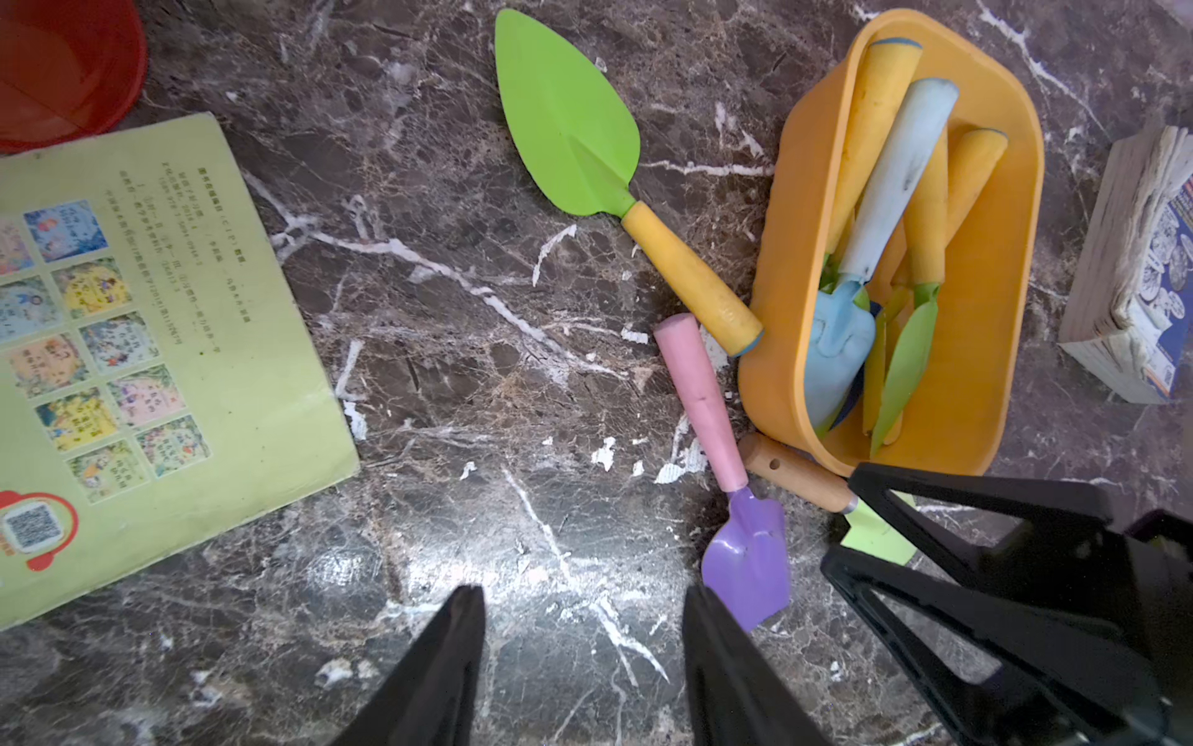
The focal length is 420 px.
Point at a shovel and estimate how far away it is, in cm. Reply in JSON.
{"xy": [743, 568], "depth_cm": 25.1}
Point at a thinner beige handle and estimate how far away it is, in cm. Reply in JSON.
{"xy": [768, 457], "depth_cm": 26.1}
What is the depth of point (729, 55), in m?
0.273
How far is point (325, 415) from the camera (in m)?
0.207
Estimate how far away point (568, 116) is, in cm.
23.2
